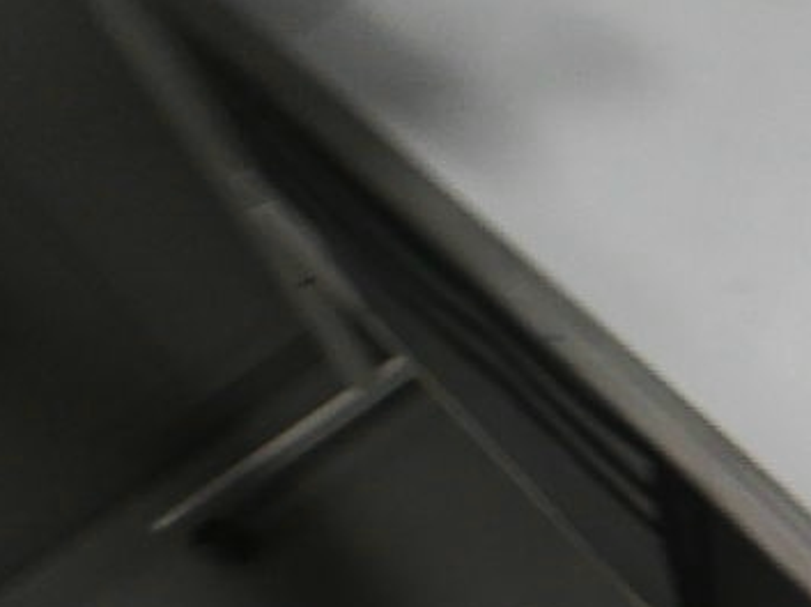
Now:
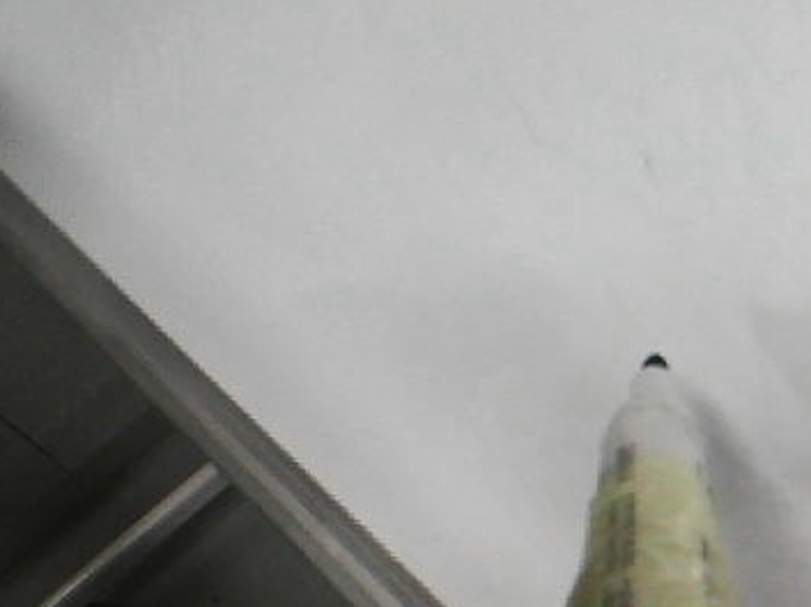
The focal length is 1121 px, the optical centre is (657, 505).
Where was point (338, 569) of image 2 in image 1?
[520, 293]
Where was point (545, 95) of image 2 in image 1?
out of view
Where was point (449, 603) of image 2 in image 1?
[603, 315]
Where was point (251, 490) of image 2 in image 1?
[456, 240]
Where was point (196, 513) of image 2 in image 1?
[311, 449]
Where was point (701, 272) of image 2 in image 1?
out of view
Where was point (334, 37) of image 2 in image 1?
out of view
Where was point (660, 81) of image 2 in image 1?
out of view
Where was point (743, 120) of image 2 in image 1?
out of view
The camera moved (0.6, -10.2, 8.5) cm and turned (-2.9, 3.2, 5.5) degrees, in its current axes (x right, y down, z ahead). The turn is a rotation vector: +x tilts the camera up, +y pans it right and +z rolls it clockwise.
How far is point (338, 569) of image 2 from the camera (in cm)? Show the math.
Same point in image 1: (520, 293)
Lens distortion: small
Without the rotation = (520, 293) rotated by (2.9, -3.2, -5.5) degrees = (431, 249)
Shift in y = 249 − 569 = -320 px
Pixels from centre = 249 − 505 = -256 px
Depth = (focal length × move down − pixels from centre × move ahead) ÷ shift = (1121 × (-10.2) − (-256) × 8.5) ÷ (-320) = (-11434.2 − (-2176)) ÷ (-320) = -9258.2 ÷ (-320) = 28.9 cm
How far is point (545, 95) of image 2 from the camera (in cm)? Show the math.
Same point in image 1: out of view, so can't triangulate
Estimated depth ≈ 21.9 cm
